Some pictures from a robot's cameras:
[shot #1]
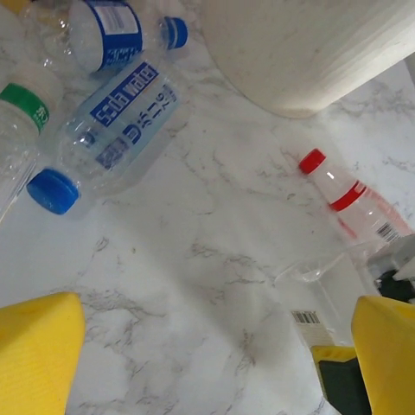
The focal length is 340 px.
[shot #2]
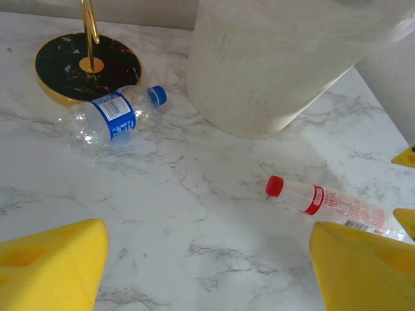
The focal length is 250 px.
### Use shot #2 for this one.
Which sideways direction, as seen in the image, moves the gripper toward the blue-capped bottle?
Left.

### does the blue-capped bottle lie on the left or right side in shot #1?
Left.

